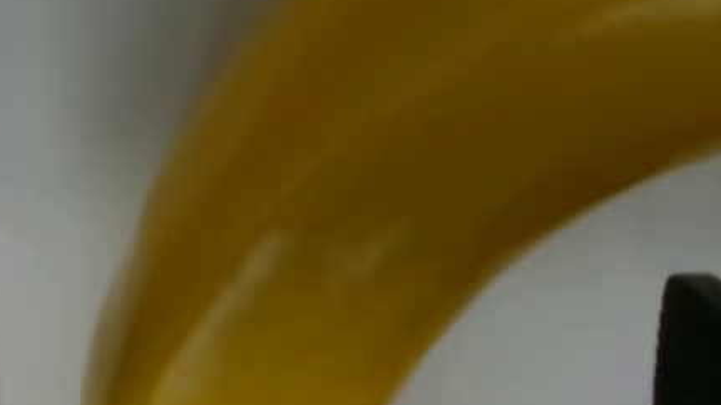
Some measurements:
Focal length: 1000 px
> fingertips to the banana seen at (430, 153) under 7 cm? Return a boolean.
true
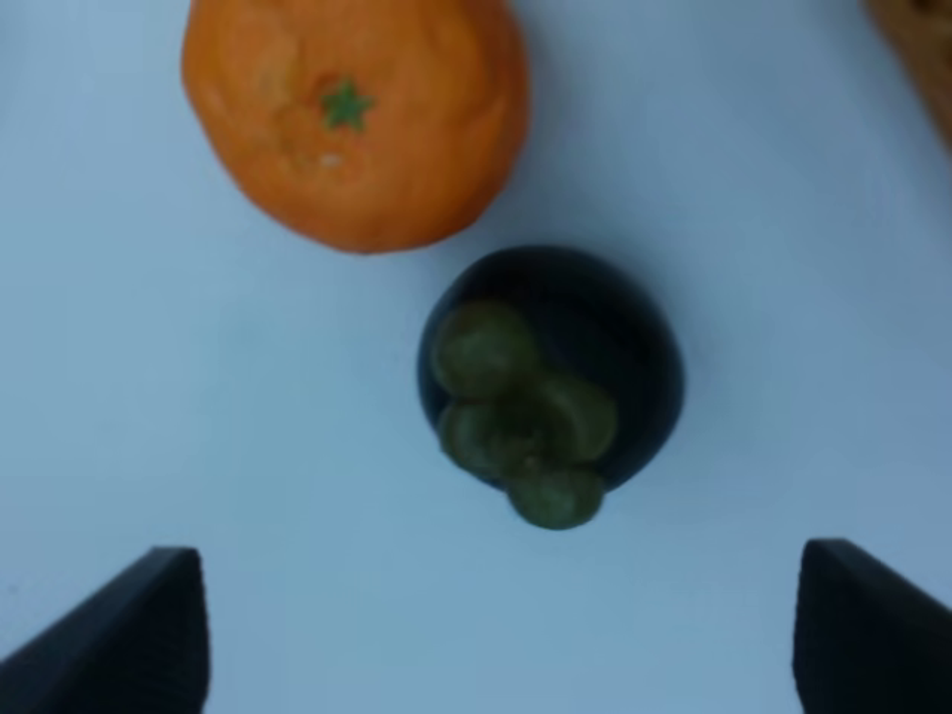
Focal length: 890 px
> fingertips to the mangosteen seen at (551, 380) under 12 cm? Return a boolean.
true
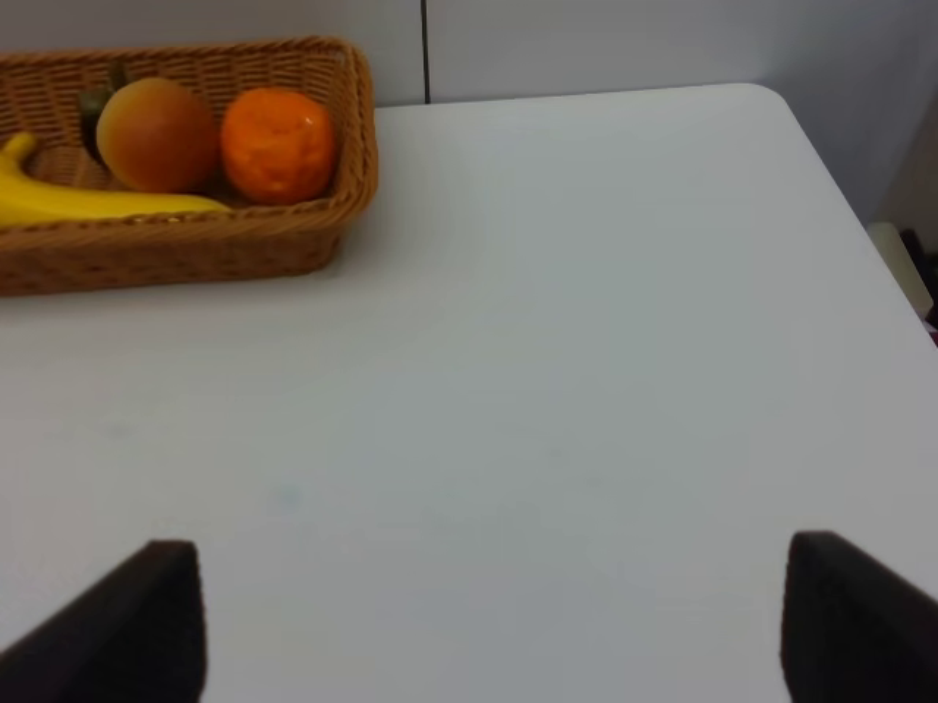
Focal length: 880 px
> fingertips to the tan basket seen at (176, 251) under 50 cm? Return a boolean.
true
